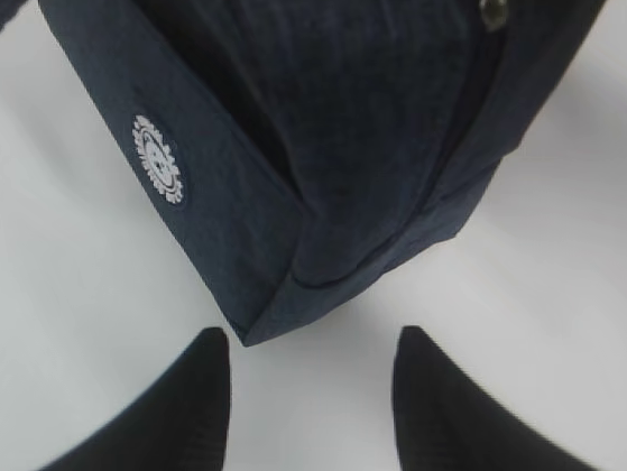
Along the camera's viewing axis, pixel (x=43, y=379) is 241 mm out.
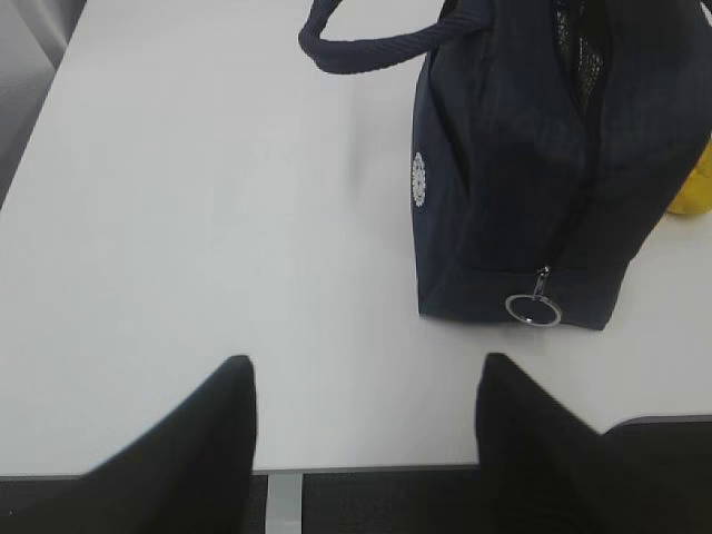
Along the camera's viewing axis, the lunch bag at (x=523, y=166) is 222 mm out.
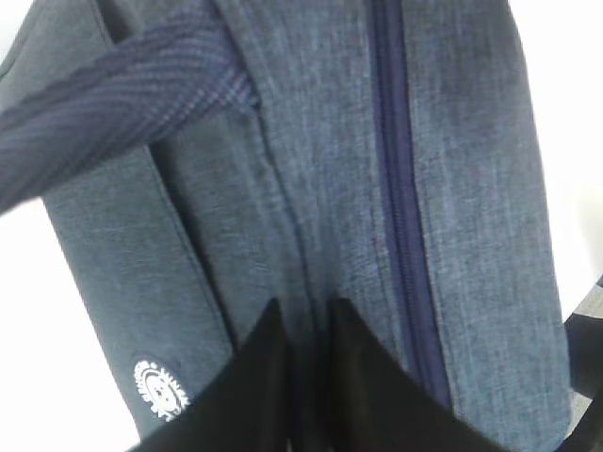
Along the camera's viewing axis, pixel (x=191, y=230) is 123 mm out.
